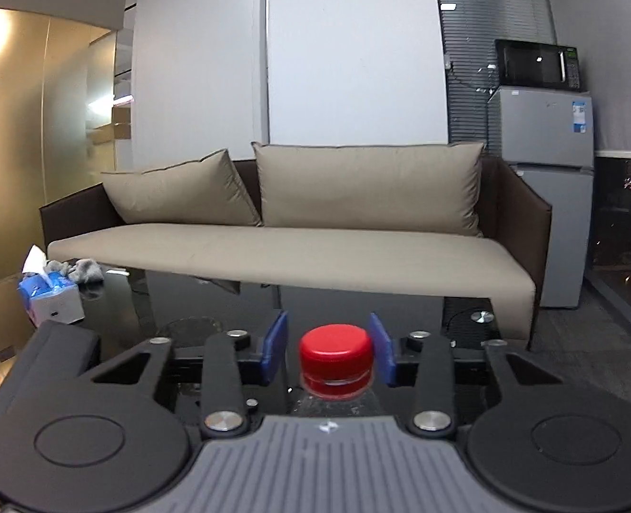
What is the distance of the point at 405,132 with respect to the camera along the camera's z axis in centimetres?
163.9

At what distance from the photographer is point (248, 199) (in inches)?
65.50

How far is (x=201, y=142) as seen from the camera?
78.80 inches

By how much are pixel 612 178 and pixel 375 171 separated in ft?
3.775

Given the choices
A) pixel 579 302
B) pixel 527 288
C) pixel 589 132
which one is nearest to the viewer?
pixel 527 288

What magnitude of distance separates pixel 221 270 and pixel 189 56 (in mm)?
1612

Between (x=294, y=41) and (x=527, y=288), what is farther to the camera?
(x=294, y=41)

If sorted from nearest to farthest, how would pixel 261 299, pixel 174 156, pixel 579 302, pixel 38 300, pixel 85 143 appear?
pixel 38 300 → pixel 261 299 → pixel 579 302 → pixel 174 156 → pixel 85 143

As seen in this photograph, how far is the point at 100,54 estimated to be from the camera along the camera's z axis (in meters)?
2.814

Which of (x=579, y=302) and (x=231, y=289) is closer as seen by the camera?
(x=231, y=289)

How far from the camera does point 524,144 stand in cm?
135.1

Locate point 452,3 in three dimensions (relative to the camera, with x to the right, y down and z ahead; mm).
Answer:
(885, -1641, 1739)

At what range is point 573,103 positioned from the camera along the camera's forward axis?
1.191 meters

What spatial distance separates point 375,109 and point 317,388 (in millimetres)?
1745

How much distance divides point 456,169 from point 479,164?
0.109 meters

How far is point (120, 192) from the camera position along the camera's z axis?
5.756 feet

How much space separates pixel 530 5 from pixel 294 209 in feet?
6.828

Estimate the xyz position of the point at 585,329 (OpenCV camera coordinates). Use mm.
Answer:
(1207, 351, 1227)

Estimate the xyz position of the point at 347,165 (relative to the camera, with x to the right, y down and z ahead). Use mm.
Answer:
(130, -374, 1425)

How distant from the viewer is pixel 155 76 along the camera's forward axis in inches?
77.75

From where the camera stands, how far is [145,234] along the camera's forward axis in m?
1.481

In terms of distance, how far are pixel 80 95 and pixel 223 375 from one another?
396.0 centimetres

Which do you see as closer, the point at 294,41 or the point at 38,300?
the point at 38,300
